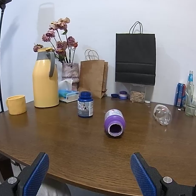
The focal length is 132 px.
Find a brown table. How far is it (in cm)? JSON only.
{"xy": [91, 154], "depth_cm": 30.5}
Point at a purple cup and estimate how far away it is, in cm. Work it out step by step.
Pixel: (114, 123)
Edges: (104, 123), (125, 123)
Size in pixels = 125 - 104 = 21 px
True size ≈ 6.2 cm
Depth = focal length × true size / size in pixels = 132 × 6.2 / 21 = 39.0 cm
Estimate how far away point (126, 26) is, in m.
0.729
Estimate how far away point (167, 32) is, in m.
0.635
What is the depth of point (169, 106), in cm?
76.6
